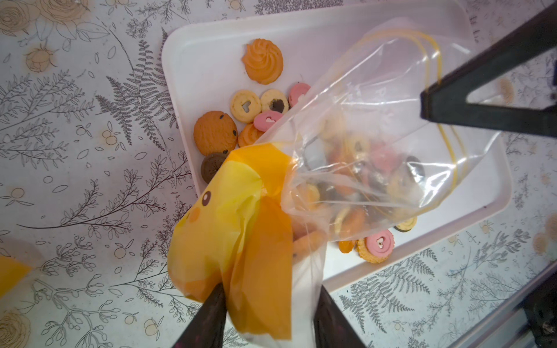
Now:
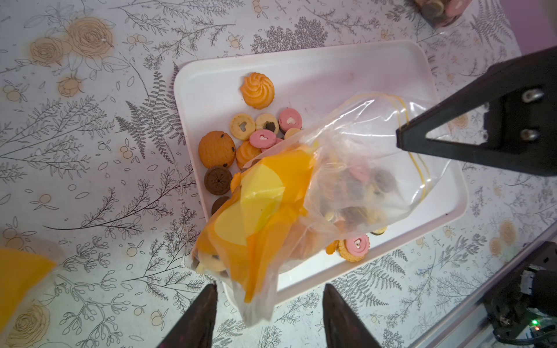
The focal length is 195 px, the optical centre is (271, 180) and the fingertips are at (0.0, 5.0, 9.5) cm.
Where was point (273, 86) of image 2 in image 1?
[281, 55]
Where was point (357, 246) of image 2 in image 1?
[380, 245]
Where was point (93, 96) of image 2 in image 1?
[68, 71]
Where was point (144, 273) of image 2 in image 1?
[135, 277]
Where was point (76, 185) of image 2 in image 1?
[53, 176]
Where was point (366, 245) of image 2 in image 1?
[390, 244]
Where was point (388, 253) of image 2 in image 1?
[415, 253]
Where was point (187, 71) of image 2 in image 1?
[177, 38]
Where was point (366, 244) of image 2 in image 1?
[391, 244]
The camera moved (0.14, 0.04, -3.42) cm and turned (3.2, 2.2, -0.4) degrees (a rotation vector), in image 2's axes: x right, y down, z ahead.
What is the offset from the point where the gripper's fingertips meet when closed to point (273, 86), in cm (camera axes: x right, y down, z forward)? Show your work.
Match in image 1: (281, 55)
Lens distortion: small
Corrected for the turn = (281, 55) rotated by (-3.2, -2.2, 0.4) degrees = (274, 70)
Disparity in y = 70 - 86 = -16 px
Pixels from centre = 70 - 180 = -110 px
Depth = (focal length × move down - pixels from centre × move ahead) / disparity = (195 × 0.04 - (-110) × (-3.42)) / (-16) = (7.8 - 376.2) / (-16) = -368.4 / (-16) = 23.0 cm
Right of the camera ≈ 0.2 cm
Down from the camera ≈ -10.4 cm
From the fingertips = (right, down, depth) - fingertips = (0.2, -10.4, 23.0) - (0.0, 5.0, 9.5) = (0.2, -15.4, 13.5) cm
Would the fingertips close on that exact spot? no
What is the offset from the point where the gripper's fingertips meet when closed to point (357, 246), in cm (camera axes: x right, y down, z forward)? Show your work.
Match in image 1: (380, 245)
Lens distortion: small
Corrected for the turn = (380, 245) rotated by (-3.2, -2.2, 0.4) degrees = (372, 257)
Disparity in x = 372 - 357 = 15 px
Pixels from centre = 372 - 271 = 101 px
Depth = (focal length × move right - pixels from centre × move ahead) / disparity = (195 × 0.14 - 101 × (-3.42)) / 15 = (27.3 - (-345.42)) / 15 = 372.72 / 15 = 24.8 cm
Right of the camera ≈ 10.9 cm
Down from the camera ≈ 7.8 cm
From the fingertips = (right, down, depth) - fingertips = (10.9, 7.8, 24.8) - (0.0, 5.0, 9.5) = (10.9, 2.8, 15.3) cm
Would the fingertips close on that exact spot? no
